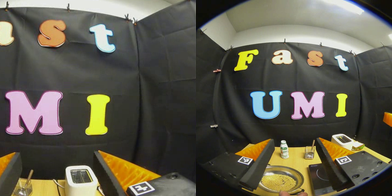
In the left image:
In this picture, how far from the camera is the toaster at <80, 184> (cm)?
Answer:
50.8 centimeters
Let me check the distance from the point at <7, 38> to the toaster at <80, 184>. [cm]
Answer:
113.5 centimeters
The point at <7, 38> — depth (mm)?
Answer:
843 millimeters
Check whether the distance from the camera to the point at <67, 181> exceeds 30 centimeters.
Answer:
Yes
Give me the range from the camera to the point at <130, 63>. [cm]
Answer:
116.9 centimeters
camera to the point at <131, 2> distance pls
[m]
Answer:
1.537 meters
